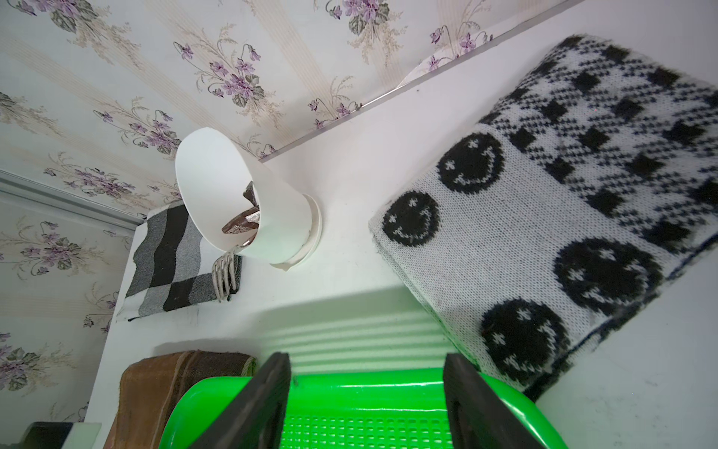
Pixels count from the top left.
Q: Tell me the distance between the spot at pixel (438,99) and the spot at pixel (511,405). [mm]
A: They're about 363 mm apart.
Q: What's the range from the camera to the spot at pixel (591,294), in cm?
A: It's 19.5 cm away.
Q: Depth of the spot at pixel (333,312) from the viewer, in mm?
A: About 335 mm.
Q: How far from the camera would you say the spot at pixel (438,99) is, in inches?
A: Depth: 15.0 in.
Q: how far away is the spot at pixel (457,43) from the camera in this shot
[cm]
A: Roughly 40.0 cm from the viewpoint.
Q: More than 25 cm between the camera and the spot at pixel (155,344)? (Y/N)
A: Y
